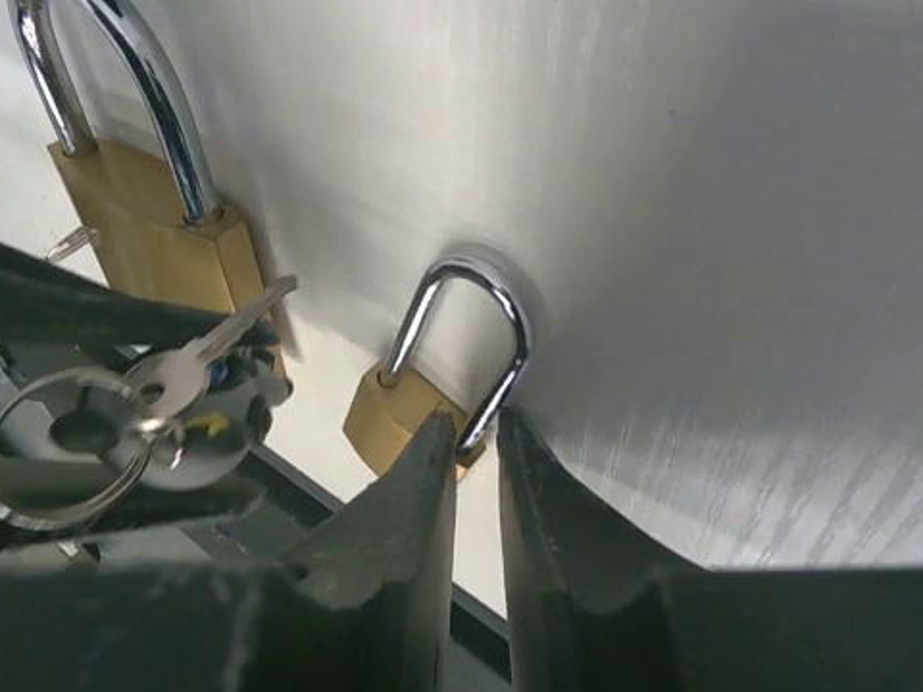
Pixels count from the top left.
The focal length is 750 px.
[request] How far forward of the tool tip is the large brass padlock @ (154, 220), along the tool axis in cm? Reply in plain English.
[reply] The large brass padlock @ (154, 220) lies ahead of the gripper tips, along the gripper axis, by 4cm.
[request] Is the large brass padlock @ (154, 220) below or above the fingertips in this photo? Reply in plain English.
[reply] The large brass padlock @ (154, 220) appears above the fingertips in the photo.
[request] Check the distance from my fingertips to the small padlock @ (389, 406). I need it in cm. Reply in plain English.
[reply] The small padlock @ (389, 406) is located 2cm from the end effector's fingertips.
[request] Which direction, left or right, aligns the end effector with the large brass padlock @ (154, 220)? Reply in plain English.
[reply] To reach the large brass padlock @ (154, 220), the hand has to go left.
